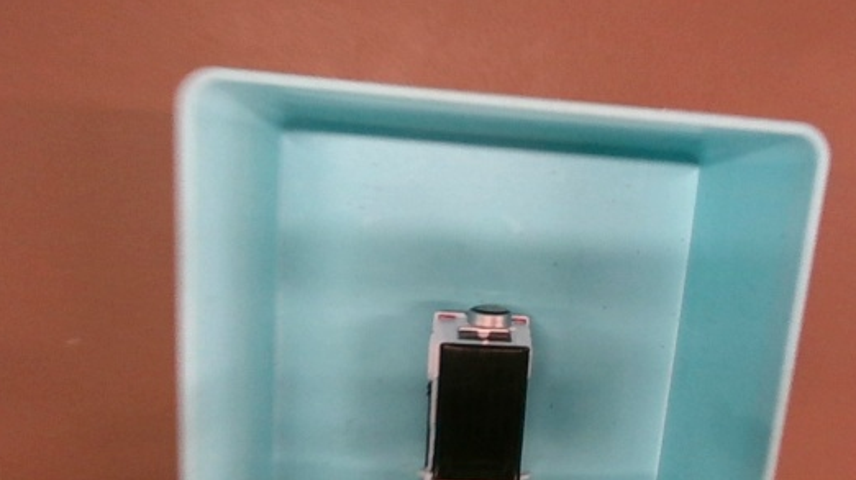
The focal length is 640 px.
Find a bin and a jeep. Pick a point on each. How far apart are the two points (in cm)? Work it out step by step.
Bin: pixel (228, 305), depth ≈ 27.0 cm
Jeep: pixel (479, 430), depth ≈ 30.1 cm
Offset across the image ≈ 12.2 cm
Depth offset = 30.1 - 27.0 = 3.1 cm
Straight-line distance = sqrt(offset across the image^2 + depth offset^2) = sqrt(12.2^2 + 3.1^2) = 12.6 cm
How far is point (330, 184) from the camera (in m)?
0.327
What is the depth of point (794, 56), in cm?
33.6
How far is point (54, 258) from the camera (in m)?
0.322
